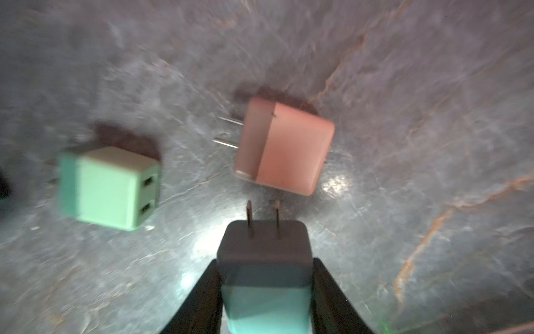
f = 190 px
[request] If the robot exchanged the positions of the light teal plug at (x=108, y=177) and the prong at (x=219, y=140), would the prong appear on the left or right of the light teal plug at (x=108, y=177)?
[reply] left
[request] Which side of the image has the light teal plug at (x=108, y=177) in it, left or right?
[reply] left
